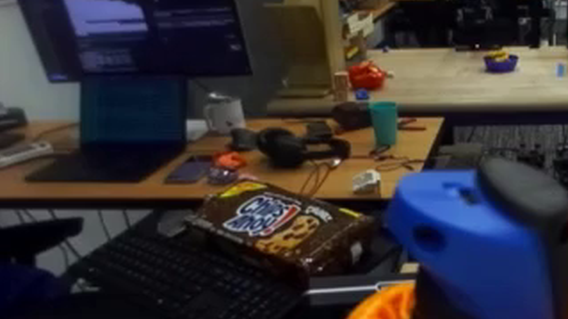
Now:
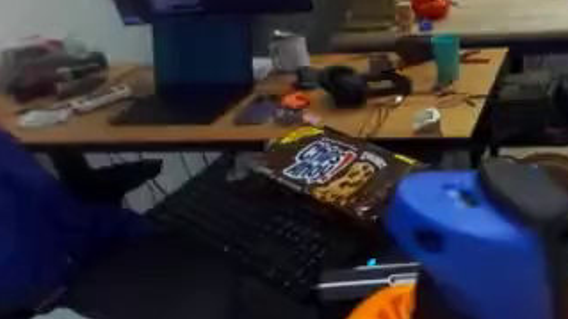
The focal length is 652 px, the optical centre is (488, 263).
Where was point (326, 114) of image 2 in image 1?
[263, 175]
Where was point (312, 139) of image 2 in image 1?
[254, 194]
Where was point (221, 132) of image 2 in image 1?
[151, 190]
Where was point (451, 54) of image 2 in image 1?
[389, 120]
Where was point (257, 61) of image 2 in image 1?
[190, 122]
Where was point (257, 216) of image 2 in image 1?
[194, 268]
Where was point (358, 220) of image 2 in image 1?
[303, 271]
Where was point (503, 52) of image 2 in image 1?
[439, 121]
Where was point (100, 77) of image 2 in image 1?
[18, 134]
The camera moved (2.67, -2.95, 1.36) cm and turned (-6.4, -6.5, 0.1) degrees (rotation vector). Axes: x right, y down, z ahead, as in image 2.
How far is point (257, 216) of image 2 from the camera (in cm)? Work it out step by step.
In image 1: (194, 268)
Lens distortion: small
Corrected for the turn = (194, 268) rotated by (6.4, 6.5, -0.1) degrees = (278, 197)
Parallax in x = 278 - 257 = 21 px
Pixels from centre = 278 - 488 = -210 px
Depth = (focal length × move right - pixels from centre × move ahead) / parallax = (652 × 2.67 - (-210) × 1.36) / 21 = (1740.84 - (-285.6)) / 21 = 2026.44 / 21 = 96.5 cm
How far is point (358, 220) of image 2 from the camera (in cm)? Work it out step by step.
In image 1: (303, 271)
Lens distortion: small
Corrected for the turn = (303, 271) rotated by (6.4, 6.5, -0.1) degrees = (380, 199)
Parallax in x = 380 - 358 = 22 px
Pixels from centre = 380 - 488 = -108 px
Depth = (focal length × move right - pixels from centre × move ahead) / parallax = (652 × 2.67 - (-108) × 1.36) / 22 = (1740.84 - (-146.88)) / 22 = 1887.72 / 22 = 85.8 cm
